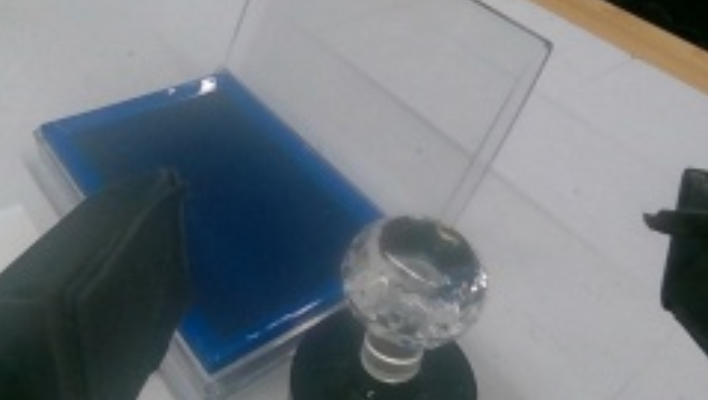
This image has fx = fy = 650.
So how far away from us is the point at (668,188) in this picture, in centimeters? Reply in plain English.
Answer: The camera is separated from the point at (668,188) by 29.7 centimeters.
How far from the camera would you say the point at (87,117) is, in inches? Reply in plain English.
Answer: From where the picture was taken, the point at (87,117) is about 10.3 inches away.
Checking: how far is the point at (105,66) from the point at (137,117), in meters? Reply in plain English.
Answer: The direct distance between the point at (105,66) and the point at (137,117) works out to 0.067 meters.
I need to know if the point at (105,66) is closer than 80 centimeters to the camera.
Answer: yes
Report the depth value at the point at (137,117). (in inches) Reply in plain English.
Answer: From the lens, the point at (137,117) is about 10.5 inches away.
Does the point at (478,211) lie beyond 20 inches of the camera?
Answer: no
